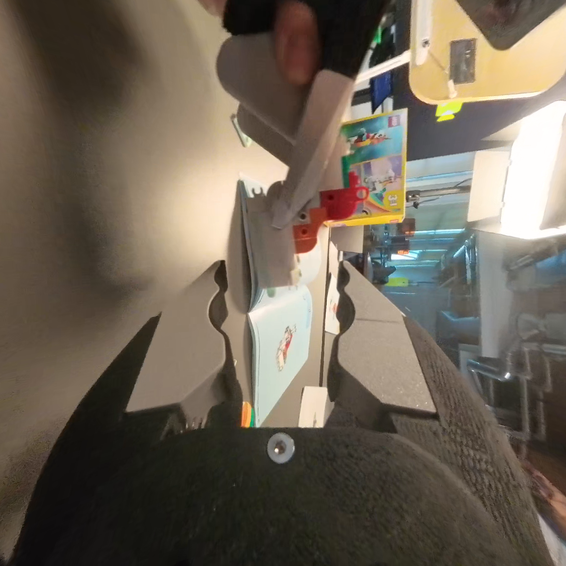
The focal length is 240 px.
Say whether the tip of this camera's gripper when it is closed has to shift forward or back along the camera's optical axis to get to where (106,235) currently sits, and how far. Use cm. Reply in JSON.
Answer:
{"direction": "back", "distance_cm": 4.3}

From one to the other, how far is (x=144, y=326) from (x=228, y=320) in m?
0.112

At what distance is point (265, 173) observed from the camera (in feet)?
0.817

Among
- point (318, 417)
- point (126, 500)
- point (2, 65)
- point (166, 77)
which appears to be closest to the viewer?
point (126, 500)

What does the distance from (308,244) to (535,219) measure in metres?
0.541

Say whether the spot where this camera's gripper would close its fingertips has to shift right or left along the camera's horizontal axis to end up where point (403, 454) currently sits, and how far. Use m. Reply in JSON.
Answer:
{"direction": "right", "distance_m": 0.025}

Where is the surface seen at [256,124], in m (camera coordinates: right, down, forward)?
(-0.016, -0.097, 0.145)

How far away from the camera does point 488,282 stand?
13.892 feet

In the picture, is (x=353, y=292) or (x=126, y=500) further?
(x=353, y=292)

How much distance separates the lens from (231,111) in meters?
0.195

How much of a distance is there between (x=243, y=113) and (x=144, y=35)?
5.9 cm

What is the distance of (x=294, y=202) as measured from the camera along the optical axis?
11.3 centimetres

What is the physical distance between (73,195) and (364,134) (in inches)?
18.90

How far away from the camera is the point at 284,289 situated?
285 millimetres

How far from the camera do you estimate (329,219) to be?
131 millimetres

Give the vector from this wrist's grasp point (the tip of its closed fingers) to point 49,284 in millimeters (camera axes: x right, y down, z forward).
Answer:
(-90, 14, -61)

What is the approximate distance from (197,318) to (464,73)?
58.7cm

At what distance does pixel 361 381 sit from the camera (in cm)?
6.7

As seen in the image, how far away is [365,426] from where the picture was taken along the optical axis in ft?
0.224

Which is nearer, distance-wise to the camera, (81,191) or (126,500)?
(126,500)

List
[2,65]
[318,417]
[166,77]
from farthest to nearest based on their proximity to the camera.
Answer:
[318,417] > [166,77] > [2,65]

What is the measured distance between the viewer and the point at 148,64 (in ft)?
0.418

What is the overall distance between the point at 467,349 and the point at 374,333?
618.9 cm

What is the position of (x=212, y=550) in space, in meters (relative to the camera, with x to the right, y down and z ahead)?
(-0.011, 0.043, 0.038)

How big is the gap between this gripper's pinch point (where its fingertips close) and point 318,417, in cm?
42.9

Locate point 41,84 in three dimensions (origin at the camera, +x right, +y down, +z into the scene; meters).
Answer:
(-0.090, -0.074, 0.089)

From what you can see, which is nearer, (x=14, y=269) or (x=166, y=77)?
(x=14, y=269)
